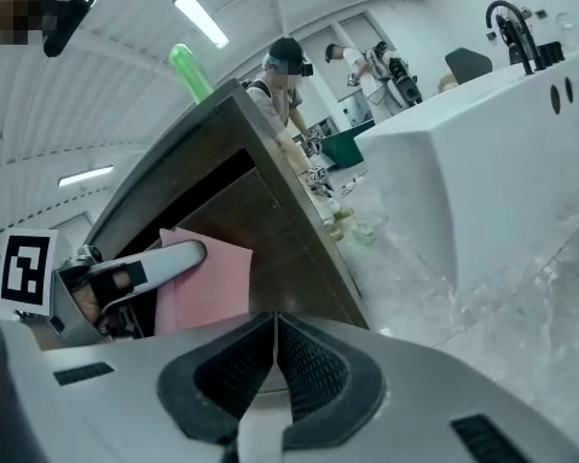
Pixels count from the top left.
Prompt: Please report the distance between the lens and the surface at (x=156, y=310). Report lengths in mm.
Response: 147 millimetres.

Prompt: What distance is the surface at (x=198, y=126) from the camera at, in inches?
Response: 6.4 inches.

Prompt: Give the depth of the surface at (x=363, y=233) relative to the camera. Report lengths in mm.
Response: 1141 millimetres.

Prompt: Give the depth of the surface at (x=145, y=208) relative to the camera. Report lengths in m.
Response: 0.200 metres.

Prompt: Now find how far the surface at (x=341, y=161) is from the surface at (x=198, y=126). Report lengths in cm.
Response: 313.4 centimetres.

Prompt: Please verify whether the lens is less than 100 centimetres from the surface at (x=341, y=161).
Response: No.

